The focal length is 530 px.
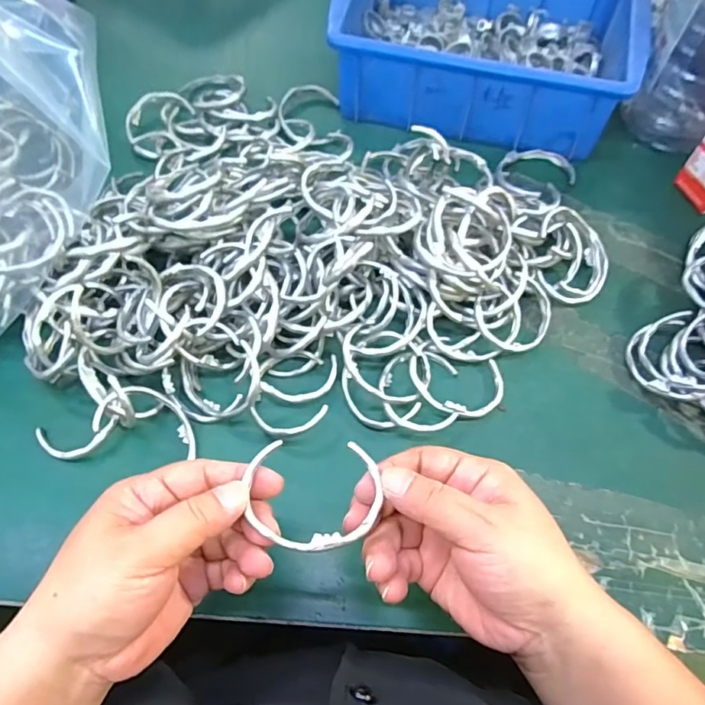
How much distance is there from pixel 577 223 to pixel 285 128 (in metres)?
0.26

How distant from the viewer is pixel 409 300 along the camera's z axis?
1.267ft

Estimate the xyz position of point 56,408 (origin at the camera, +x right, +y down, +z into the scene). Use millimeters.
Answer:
(-202, 41, 362)

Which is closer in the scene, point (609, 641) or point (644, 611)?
point (609, 641)

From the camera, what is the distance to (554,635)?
0.711ft

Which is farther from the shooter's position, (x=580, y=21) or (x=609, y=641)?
(x=580, y=21)

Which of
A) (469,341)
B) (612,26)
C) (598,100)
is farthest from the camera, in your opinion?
(612,26)

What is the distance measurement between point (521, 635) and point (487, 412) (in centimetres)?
16.5

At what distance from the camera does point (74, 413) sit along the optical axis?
361 mm

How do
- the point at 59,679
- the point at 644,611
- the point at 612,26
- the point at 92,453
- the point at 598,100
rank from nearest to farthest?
the point at 59,679 < the point at 644,611 < the point at 92,453 < the point at 598,100 < the point at 612,26

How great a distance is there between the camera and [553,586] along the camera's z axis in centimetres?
21.7

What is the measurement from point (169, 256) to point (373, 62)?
222mm

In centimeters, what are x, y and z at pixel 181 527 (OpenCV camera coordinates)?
(-7.3, 7.6, 21.9)

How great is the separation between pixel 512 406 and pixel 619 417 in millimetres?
73

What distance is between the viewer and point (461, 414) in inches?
13.99

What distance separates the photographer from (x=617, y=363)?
15.21 inches

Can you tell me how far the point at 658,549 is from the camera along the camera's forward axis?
1.047ft

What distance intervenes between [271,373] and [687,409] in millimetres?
294

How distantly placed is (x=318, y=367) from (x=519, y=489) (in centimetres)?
17.9

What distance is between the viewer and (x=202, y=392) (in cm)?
37.0

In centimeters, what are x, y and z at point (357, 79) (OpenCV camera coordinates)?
(0.5, -21.6, 47.3)

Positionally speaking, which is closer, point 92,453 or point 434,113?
point 92,453

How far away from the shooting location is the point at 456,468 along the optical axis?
0.840 feet
